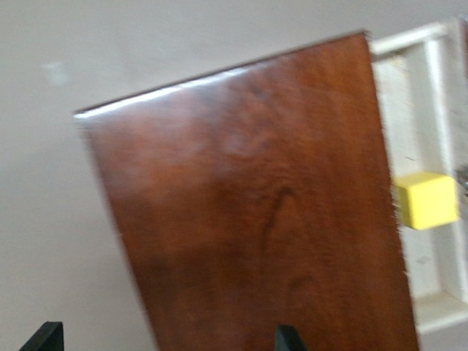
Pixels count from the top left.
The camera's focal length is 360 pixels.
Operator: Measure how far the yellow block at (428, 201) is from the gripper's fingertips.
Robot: About 35.3 centimeters.
